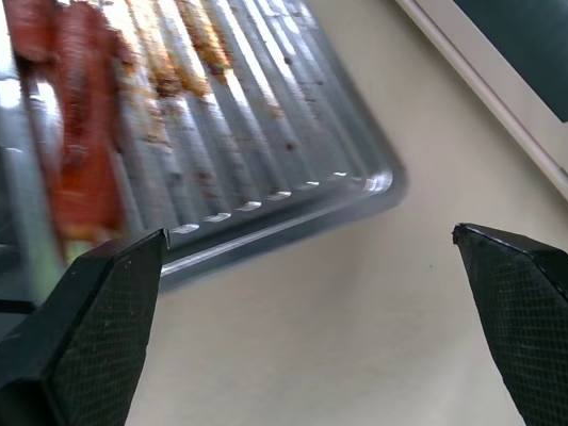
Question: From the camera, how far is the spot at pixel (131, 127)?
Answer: 19.0cm from the camera.

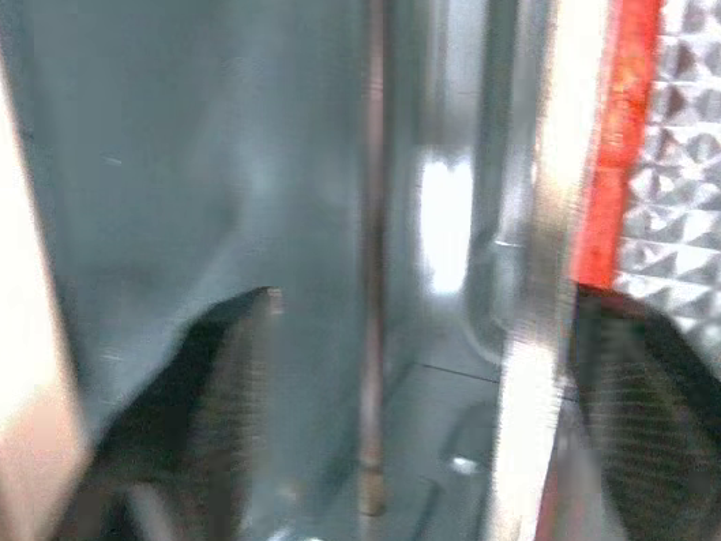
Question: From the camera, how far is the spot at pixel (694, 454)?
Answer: 6.2cm from the camera.

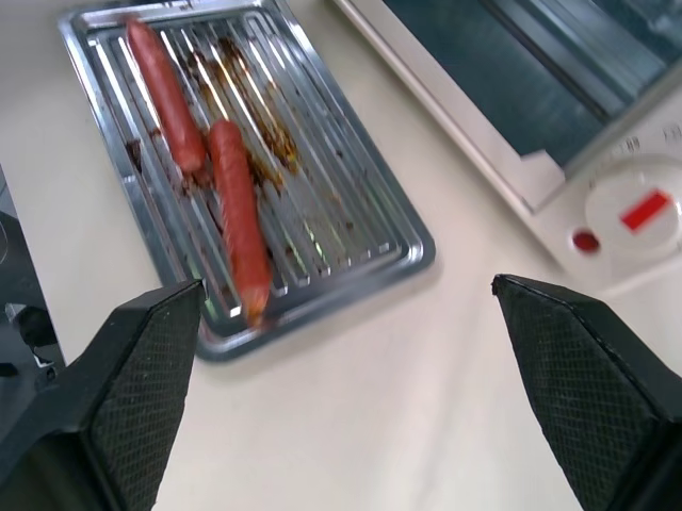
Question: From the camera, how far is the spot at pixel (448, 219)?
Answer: 26.1cm from the camera.

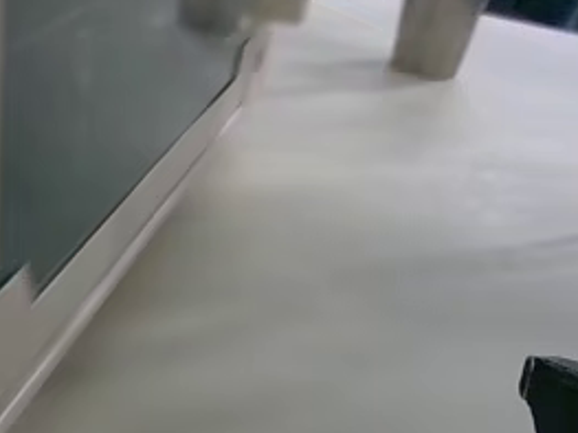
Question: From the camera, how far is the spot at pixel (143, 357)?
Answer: 26.2cm from the camera.

